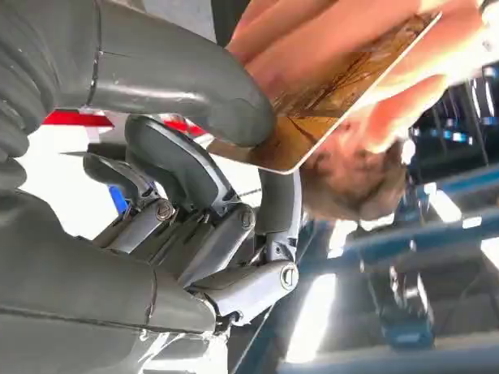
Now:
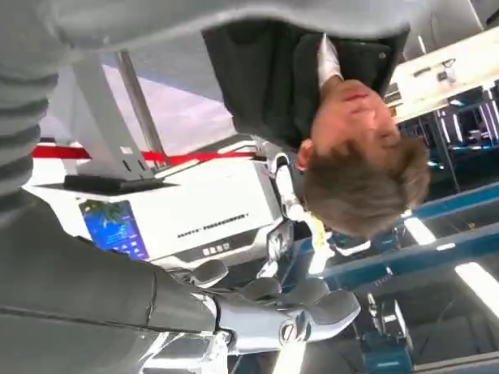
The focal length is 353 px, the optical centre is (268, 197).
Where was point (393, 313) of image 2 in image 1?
[415, 287]
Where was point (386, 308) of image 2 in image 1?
[408, 282]
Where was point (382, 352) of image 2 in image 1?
[402, 325]
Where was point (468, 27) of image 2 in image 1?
out of view
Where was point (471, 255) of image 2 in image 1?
out of view
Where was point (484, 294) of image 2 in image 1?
out of view
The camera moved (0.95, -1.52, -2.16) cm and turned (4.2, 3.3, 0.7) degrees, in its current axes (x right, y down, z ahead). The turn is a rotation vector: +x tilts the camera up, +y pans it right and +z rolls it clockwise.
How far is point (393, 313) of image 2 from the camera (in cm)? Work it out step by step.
In image 1: (415, 287)
Lens distortion: small
With the camera's turn undone = (415, 287) rotated by (-4.2, -3.3, -0.7) degrees = (396, 311)
Shift in x = 396 - 393 = 3 px, too small to triangulate
Depth by eye: about 199.3 cm
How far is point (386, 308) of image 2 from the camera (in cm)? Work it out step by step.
In image 1: (408, 282)
Lens distortion: small
With the camera's turn undone = (408, 282) rotated by (-4.2, -3.3, -0.7) degrees = (389, 306)
Shift in x = 389 - 386 = 3 px, too small to triangulate
Depth by eye: about 203.2 cm
